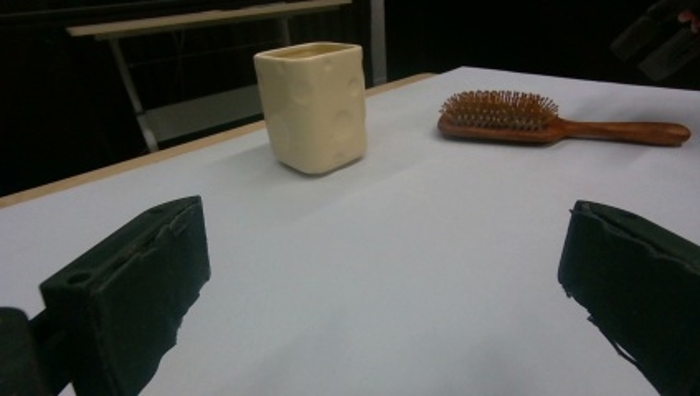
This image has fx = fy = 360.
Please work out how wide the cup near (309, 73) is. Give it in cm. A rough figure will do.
Roughly 10 cm.
